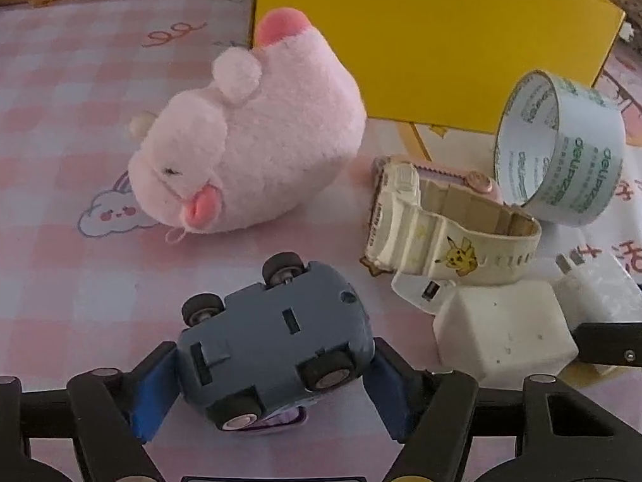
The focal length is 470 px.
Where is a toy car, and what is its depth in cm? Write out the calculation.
Location: (286, 339)
Endpoints: (181, 385), (357, 296)
Span in pixels = sqrt((357 - 181)^2 + (385 - 296)^2) = 197 px
True span ≈ 5.7 cm
Distance = focal length * true span / span in pixels = 470 * 5.7 / 197 = 13.6 cm
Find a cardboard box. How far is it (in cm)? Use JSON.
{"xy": [437, 11], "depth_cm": 23.3}
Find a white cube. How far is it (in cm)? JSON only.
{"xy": [507, 334], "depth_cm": 16.3}
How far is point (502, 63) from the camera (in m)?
0.255
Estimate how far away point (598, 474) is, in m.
0.053
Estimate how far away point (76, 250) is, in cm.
20.2
